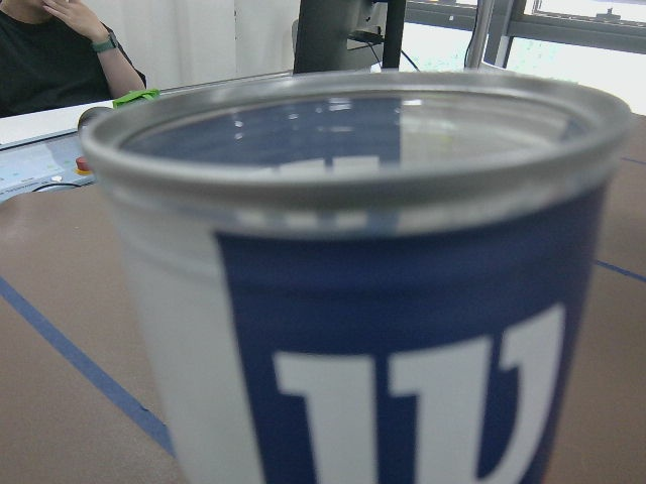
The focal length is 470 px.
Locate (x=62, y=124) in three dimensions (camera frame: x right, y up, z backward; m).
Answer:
(-0.565, 0.259, -1.013)

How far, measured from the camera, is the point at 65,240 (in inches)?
16.87

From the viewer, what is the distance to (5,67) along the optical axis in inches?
49.81

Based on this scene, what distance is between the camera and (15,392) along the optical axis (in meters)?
0.280

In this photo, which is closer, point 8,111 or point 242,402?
point 242,402

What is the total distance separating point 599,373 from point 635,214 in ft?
1.068

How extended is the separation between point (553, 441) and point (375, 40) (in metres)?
1.041

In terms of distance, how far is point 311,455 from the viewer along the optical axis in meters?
0.140

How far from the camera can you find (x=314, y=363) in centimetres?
13.9

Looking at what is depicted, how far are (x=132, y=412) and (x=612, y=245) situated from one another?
1.574 ft

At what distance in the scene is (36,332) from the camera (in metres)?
0.326

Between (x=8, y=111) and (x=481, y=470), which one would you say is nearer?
(x=481, y=470)

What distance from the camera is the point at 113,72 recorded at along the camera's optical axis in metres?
1.380

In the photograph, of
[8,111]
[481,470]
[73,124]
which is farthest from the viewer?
[8,111]

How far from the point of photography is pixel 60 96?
1328 millimetres

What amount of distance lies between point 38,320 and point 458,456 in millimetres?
307

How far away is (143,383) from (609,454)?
28.2 cm

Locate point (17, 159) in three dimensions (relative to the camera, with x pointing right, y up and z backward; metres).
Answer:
(-0.505, 0.139, -0.772)

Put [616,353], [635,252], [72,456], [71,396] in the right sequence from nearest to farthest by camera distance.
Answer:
[72,456], [71,396], [616,353], [635,252]

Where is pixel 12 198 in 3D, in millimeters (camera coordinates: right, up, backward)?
(-317, 47, -477)

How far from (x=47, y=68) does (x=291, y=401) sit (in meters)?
1.506

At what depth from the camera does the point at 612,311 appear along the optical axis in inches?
15.45

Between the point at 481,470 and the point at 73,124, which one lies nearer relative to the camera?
the point at 481,470
